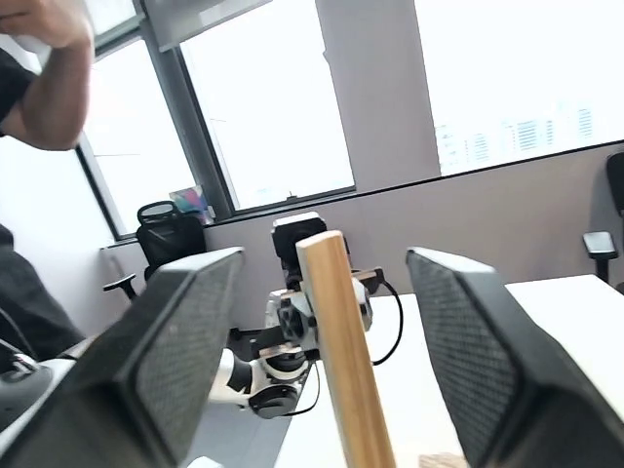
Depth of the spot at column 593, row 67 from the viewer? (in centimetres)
I'd say 135.4 cm.

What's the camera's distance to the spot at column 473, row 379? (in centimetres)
Looks like 6.7 cm.

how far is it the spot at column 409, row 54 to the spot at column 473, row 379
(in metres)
Estimated: 1.689 m.

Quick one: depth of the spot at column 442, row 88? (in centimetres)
Close to 149.1 cm.

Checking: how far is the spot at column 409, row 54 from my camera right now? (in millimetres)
I'd say 1405 mm.

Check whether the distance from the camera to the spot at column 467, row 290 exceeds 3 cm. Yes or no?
Yes

